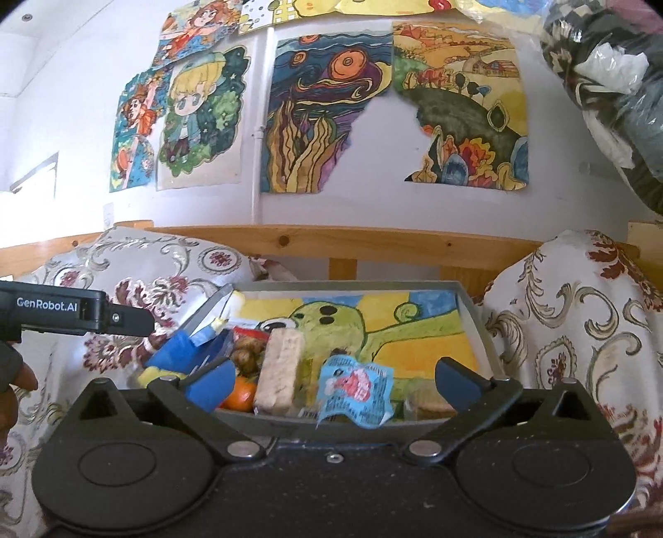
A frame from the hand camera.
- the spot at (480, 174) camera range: 49 cm
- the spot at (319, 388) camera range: 25 cm
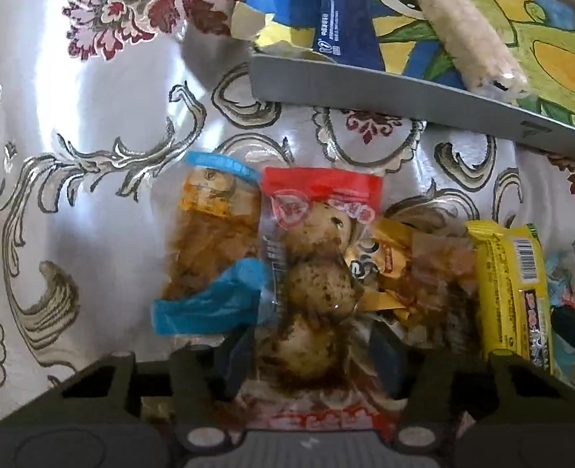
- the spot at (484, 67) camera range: 17 cm
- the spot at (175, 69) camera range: 18 cm
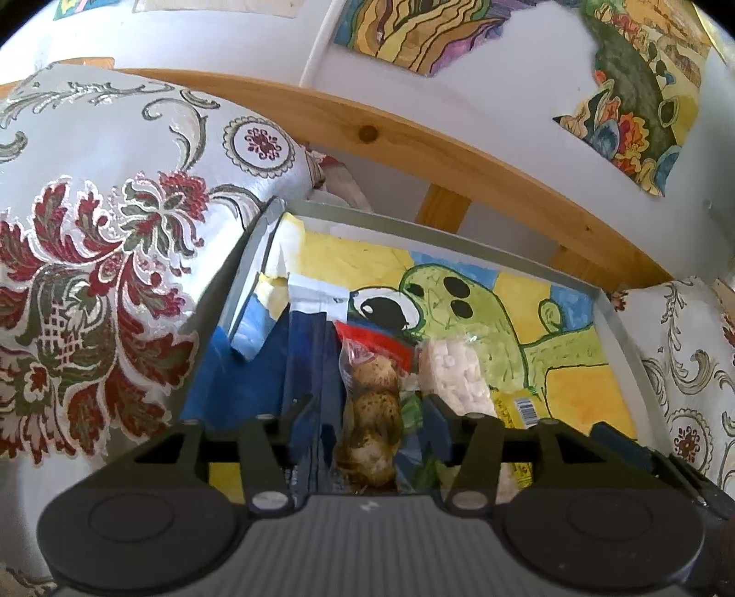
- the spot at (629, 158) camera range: 34 cm
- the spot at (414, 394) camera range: 21 cm
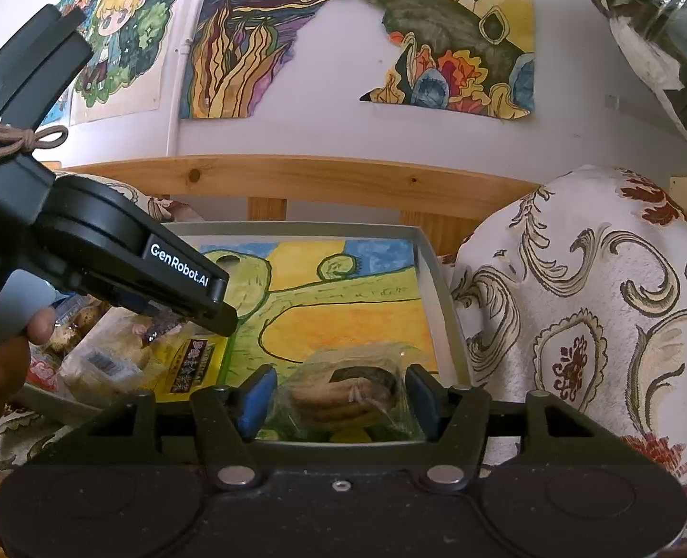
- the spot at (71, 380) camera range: 15 cm
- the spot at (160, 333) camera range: 20 cm
